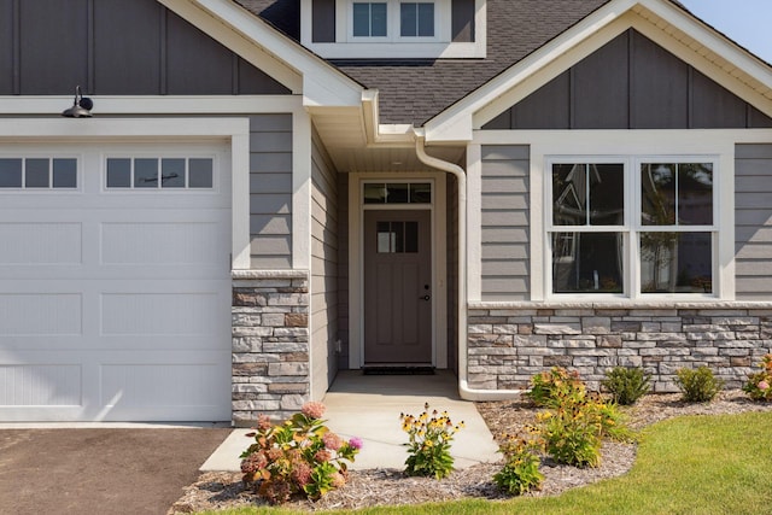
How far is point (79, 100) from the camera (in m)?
6.102
